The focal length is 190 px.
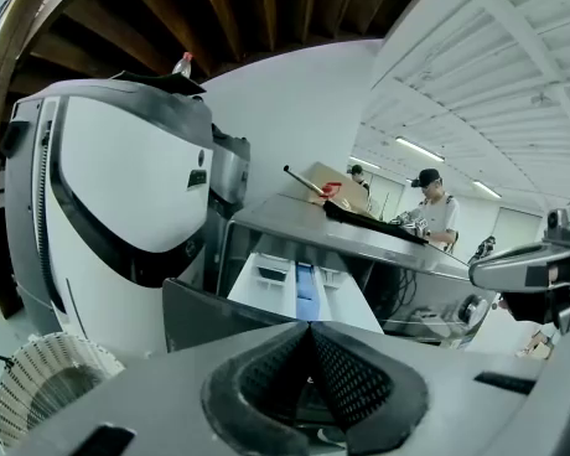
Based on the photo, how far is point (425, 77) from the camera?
1435 millimetres

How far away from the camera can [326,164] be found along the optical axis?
5.166 feet

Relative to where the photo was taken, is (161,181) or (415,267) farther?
(161,181)

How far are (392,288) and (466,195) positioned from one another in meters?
6.06

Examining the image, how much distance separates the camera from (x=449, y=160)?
3.02 metres

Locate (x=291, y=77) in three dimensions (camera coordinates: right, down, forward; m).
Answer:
(0.027, -1.247, 1.309)

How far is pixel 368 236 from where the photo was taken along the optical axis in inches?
15.15

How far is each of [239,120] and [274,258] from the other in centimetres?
153.5

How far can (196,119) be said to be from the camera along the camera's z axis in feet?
1.53

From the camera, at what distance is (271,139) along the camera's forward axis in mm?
1483

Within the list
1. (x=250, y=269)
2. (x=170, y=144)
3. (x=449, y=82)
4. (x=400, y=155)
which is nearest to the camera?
(x=250, y=269)

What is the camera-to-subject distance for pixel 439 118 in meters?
2.00

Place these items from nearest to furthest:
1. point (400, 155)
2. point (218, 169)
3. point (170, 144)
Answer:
point (170, 144)
point (218, 169)
point (400, 155)

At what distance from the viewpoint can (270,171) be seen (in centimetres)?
156.8

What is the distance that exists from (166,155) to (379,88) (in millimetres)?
2843

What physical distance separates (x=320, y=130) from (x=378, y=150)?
137.46 inches

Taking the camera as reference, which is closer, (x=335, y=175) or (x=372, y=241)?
(x=372, y=241)

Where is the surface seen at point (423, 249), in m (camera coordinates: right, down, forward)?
(0.359, 0.057, 0.410)

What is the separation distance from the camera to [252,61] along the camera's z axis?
1239 mm

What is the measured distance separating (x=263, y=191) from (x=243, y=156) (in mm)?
496

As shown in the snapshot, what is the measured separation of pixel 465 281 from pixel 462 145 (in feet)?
12.46

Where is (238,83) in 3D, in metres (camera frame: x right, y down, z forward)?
(-0.407, -1.182, 1.317)

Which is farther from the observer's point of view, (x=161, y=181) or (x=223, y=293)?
(x=161, y=181)
